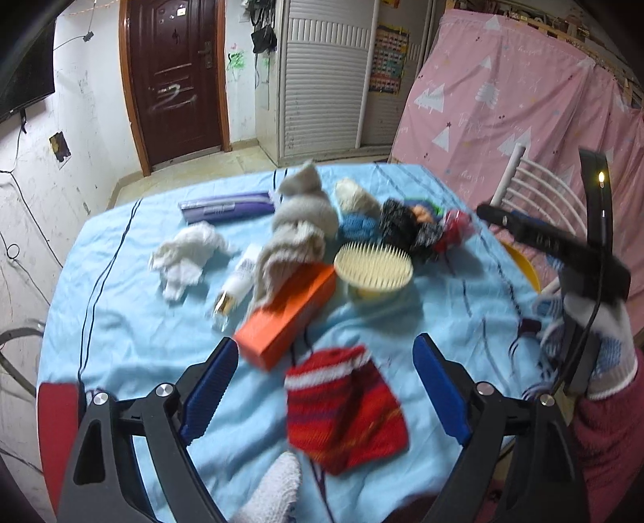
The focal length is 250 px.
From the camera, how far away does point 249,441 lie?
0.394 feet

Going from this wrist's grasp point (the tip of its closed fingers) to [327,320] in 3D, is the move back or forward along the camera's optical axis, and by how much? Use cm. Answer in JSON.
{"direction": "forward", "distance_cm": 5.0}

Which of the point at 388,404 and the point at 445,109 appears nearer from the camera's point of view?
the point at 388,404

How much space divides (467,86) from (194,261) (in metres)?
1.588

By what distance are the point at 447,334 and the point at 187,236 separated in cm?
23.8

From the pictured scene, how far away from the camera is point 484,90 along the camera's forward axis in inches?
33.66

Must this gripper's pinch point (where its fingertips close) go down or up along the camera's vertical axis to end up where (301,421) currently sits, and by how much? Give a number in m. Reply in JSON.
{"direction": "down", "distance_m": 0.041}

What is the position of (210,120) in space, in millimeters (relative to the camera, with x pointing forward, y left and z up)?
(1783, 1036, 1411)

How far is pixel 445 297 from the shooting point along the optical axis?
0.694 feet

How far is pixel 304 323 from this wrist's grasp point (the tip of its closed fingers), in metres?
0.041

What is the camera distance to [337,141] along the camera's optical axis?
190.0 centimetres

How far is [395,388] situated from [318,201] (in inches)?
6.23

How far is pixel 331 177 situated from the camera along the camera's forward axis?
0.326m

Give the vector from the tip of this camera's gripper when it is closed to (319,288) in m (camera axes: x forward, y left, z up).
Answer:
(0.045, 0.003, 0.025)

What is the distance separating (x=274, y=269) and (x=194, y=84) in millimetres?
2340

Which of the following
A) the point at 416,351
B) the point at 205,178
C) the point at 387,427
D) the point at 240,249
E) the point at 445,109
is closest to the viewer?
the point at 416,351

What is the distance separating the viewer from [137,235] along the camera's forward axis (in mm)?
232

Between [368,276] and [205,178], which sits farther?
[205,178]

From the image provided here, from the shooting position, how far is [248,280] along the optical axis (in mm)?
196

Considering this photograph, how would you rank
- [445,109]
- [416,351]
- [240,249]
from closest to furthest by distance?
[416,351], [240,249], [445,109]

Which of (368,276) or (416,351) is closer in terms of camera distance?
(416,351)

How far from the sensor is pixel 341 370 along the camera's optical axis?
0.123 meters

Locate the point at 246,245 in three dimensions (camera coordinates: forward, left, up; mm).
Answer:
(235, 75, 29)

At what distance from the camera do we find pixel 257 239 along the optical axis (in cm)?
24.2

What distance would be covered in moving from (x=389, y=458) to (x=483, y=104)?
1.562 meters

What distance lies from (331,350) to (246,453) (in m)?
0.085

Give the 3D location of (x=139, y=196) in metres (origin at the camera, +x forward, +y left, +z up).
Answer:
(1.559, 1.524, 0.644)
